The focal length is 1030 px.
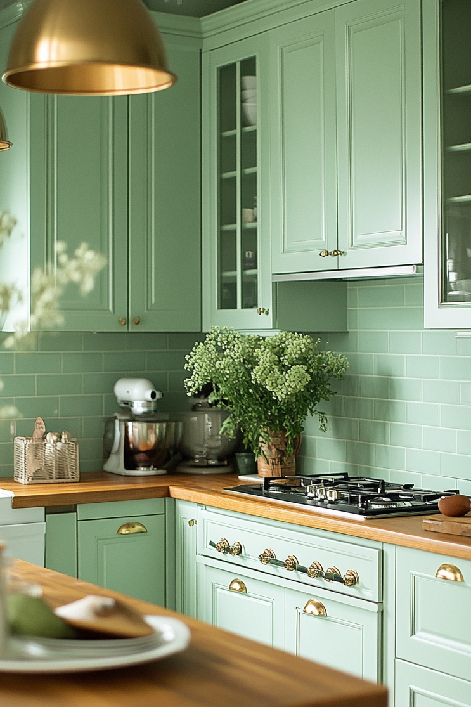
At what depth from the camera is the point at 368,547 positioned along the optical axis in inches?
117

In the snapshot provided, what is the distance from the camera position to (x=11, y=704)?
1.26m

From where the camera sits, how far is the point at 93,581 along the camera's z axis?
12.4 ft

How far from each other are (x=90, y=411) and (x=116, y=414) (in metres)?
0.18

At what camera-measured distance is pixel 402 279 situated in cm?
373

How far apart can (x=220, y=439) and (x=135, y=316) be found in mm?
626

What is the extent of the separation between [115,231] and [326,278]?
98cm

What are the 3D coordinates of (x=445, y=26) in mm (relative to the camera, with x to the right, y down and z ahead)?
(647, -1007, 3174)

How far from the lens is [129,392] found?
425 cm

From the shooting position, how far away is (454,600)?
2.69 m

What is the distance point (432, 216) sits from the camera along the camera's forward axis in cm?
318

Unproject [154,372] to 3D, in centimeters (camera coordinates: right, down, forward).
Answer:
(-36, 8, 457)

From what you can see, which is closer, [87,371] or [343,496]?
[343,496]

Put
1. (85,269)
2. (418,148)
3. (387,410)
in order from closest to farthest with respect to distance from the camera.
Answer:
(85,269) → (418,148) → (387,410)

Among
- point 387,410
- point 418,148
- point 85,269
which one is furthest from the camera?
point 387,410

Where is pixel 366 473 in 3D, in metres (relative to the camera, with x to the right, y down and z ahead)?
(0.50, 0.46, 3.93)

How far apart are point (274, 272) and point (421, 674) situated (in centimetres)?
163

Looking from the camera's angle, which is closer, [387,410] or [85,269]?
[85,269]

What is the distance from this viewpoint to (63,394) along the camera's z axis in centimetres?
436

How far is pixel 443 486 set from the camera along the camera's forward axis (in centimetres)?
357

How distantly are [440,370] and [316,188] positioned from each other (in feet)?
2.58

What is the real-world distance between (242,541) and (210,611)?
37 centimetres
